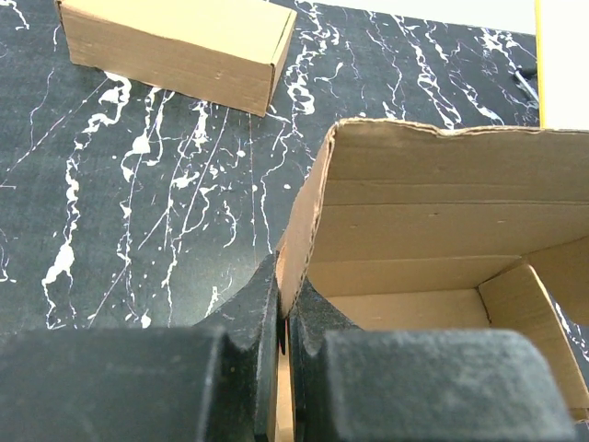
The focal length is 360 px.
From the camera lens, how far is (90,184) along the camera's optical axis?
0.863 ft

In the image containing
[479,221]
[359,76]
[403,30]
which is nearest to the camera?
[479,221]

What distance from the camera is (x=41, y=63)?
313 mm

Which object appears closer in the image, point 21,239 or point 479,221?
point 479,221

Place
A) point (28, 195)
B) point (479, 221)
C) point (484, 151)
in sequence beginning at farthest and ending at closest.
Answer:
point (28, 195), point (479, 221), point (484, 151)

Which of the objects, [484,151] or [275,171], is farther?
[275,171]

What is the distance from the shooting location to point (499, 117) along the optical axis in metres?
0.403

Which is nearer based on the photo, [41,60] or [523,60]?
[41,60]

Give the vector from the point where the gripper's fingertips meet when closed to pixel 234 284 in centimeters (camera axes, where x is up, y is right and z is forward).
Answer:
(-2.3, -3.5, 9.7)

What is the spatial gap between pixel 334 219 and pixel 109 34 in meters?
0.267

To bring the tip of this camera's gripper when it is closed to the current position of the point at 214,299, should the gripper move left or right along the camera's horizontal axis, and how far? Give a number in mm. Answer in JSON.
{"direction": "left", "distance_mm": 46}

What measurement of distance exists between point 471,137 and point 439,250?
9.0 centimetres

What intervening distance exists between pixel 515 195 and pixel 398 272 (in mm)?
84

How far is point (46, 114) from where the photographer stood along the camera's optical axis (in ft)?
0.941

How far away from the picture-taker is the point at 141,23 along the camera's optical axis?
288 millimetres

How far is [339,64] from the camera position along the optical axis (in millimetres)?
394

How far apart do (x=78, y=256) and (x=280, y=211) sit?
14.4 centimetres

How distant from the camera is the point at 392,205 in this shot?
14.7 centimetres

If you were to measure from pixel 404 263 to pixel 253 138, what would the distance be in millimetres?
175

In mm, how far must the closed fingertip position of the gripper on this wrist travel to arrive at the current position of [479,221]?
97

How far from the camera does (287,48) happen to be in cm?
34.1

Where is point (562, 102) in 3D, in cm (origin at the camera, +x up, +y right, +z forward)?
(11.6, 26.3, 34.1)

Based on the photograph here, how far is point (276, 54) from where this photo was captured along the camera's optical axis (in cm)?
29.8

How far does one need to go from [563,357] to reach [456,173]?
16.7 centimetres

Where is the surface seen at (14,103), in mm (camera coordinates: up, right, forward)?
(96, -220, 286)

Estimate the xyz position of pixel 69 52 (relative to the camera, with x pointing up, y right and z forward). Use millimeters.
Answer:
(157, -200, 326)

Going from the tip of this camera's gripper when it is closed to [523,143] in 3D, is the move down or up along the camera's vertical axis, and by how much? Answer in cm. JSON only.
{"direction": "up", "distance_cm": 4.7}
